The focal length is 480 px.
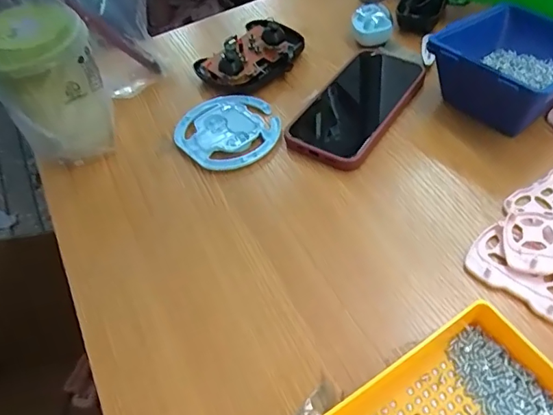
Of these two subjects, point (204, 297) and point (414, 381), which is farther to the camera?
point (204, 297)

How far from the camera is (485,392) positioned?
11.52 inches

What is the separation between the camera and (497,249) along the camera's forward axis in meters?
0.36

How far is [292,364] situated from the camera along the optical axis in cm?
33.6

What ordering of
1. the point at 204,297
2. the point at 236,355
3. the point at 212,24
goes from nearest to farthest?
the point at 236,355 < the point at 204,297 < the point at 212,24

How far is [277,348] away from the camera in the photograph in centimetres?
34.7

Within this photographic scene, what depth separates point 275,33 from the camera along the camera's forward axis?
53.0 centimetres

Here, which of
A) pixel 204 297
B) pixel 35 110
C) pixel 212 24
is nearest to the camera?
pixel 204 297

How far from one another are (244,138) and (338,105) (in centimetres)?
32.9

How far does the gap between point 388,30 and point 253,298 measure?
1.125 ft

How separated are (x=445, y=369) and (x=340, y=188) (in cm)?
17.1

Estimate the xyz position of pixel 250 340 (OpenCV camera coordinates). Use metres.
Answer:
(-0.019, 0.097, 0.356)

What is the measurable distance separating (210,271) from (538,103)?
0.31 meters

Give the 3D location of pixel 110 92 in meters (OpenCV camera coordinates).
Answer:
(-0.180, -0.126, 0.530)

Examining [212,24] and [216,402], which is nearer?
[216,402]

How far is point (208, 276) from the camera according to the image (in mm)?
405

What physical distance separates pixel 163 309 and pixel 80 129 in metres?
0.19

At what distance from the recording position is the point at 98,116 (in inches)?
17.66

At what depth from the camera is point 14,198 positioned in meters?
1.51

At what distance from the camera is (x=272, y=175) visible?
1.456 ft

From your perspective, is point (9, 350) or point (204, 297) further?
point (9, 350)

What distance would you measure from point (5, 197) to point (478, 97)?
1.50 meters

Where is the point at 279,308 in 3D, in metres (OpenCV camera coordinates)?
(0.002, 0.076, 0.367)
